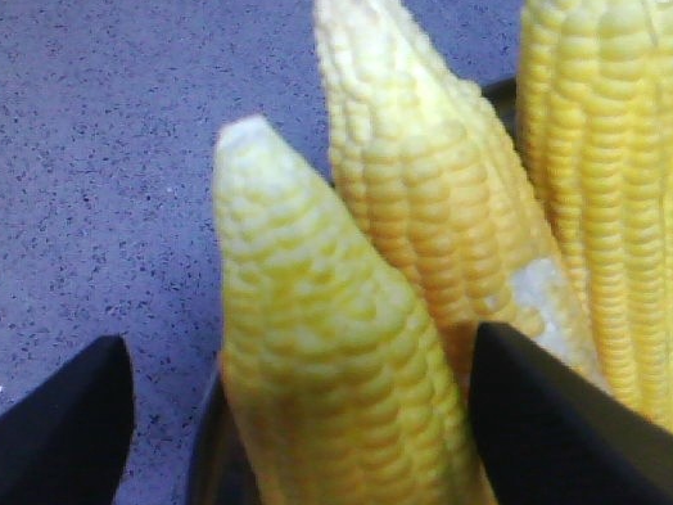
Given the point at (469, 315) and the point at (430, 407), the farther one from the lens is the point at (469, 315).
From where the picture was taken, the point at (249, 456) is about 112 millimeters away.
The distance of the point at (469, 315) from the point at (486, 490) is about 33 millimeters.
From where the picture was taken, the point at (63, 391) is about 94 millimeters away.
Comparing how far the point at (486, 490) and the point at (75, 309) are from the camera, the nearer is the point at (486, 490).
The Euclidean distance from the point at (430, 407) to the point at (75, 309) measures 220 millimeters.
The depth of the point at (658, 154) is 136 millimeters.
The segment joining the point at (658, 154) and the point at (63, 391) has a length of 121 millimeters.
